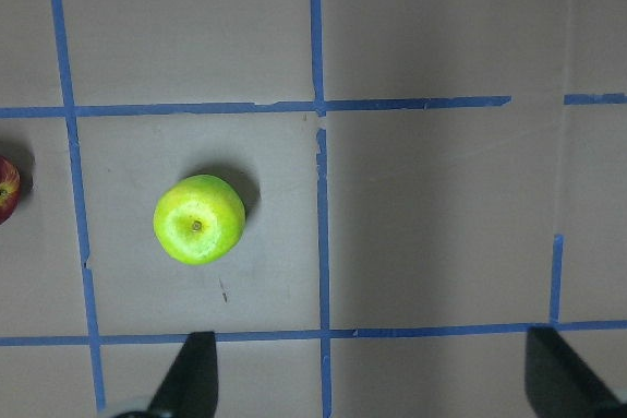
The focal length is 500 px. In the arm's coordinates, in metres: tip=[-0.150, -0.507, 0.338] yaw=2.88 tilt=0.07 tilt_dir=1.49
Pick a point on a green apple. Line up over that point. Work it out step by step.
Green apple: at (197, 219)
Spot straight below the gripper: (337, 158)
Gap right in the image ~ -0.125 m
Gap up in the image ~ -0.046 m
Image right, in the arm's axes = (cos(yaw), sin(yaw)) = (cos(2.88), sin(2.88)) = (-0.966, 0.259)
Image up, in the arm's axes = (-sin(yaw), cos(yaw)) = (-0.259, -0.966)
Move = gap right * image right + gap up * image up = -0.125 * (-0.966, 0.259) + (-0.046) * (-0.259, -0.966) = (0.133, 0.012) m
Target = tip + move = (-0.150, -0.507) + (0.133, 0.012) = (-0.017, -0.495) m
Length of the move = sqrt(0.133**2 + 0.012**2) = 0.134 m
Lined up before moving (within 0.02 m)? 0.134 >= 0.02, so no
